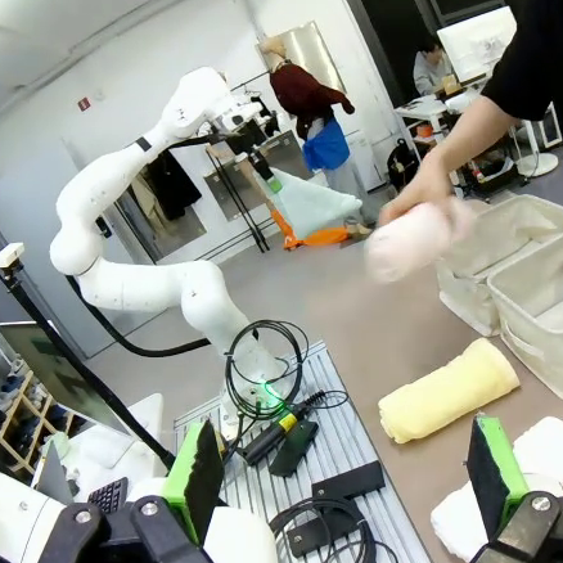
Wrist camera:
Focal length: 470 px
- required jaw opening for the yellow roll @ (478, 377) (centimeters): 8.1
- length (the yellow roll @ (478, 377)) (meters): 0.216
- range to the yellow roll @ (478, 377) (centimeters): 69.3
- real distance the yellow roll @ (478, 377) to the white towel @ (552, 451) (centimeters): 19.4
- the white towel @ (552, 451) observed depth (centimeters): 51.8
